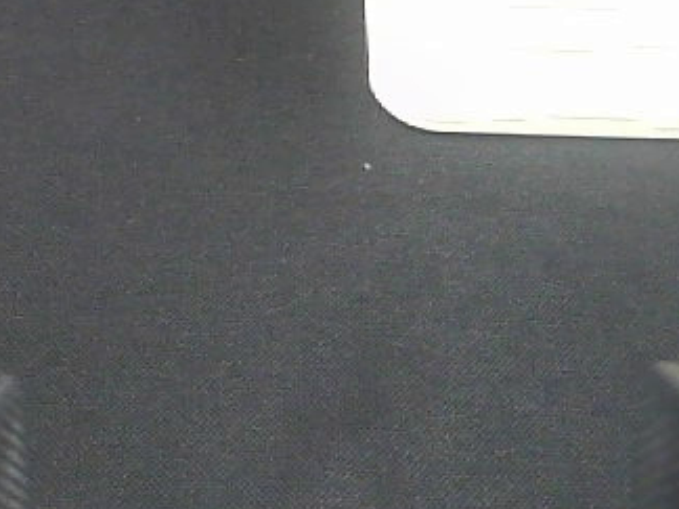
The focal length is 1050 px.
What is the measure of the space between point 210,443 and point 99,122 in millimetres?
163

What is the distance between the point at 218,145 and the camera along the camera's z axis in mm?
458

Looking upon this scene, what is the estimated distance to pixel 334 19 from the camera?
0.512 m

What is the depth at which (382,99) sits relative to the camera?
0.464 meters

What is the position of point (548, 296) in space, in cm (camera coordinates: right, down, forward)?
(8.3, 1.6, 42.2)

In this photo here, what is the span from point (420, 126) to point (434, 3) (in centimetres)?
8.2

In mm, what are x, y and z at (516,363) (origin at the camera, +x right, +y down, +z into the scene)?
(67, 41, 403)

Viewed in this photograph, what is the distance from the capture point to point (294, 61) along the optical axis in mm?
493

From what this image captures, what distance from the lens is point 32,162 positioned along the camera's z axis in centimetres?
44.6

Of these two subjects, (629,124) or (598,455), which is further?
(629,124)

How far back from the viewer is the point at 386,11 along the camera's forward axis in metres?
0.418

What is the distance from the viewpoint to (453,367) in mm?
401

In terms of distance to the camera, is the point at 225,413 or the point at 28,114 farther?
the point at 28,114

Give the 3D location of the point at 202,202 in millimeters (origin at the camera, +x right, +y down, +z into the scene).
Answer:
(-58, -22, 440)

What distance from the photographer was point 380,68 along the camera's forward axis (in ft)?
1.478

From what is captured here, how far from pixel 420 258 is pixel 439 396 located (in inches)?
2.44

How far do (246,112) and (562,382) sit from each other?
0.184 m

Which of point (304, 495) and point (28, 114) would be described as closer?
point (304, 495)

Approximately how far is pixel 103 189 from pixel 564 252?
194mm

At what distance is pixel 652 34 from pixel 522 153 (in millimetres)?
83

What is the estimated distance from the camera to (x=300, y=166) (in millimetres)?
454
